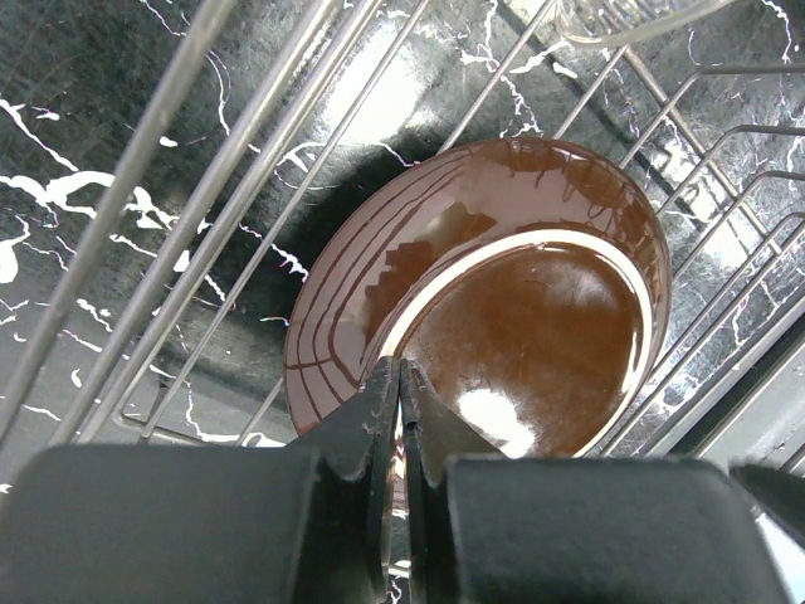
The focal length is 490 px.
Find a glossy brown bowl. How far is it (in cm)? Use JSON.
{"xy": [505, 264], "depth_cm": 15.1}
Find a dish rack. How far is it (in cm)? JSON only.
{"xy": [711, 179], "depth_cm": 22.0}
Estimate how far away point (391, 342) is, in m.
0.147
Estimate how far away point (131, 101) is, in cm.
14.1
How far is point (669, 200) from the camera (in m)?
0.217
